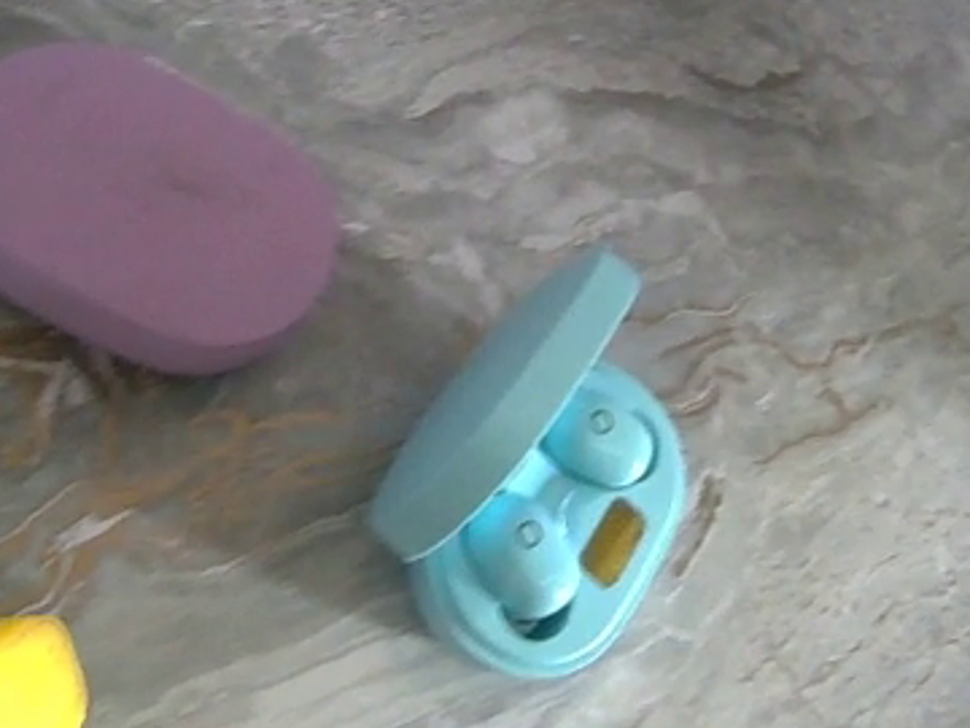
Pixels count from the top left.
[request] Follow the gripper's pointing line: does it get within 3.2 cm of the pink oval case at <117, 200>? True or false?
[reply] false
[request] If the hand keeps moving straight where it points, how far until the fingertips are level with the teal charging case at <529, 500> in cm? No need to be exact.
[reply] Along where the gripper points, the separation between its tips and the teal charging case at <529, 500> is 7 cm.
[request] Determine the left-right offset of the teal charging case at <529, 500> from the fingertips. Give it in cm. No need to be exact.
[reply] To line the gripper up with the teal charging case at <529, 500>, it needs to move 1 cm to the left.
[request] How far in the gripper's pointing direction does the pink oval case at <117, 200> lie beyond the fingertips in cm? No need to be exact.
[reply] The gripper's remaining advance to be level with the pink oval case at <117, 200> is 7 cm.
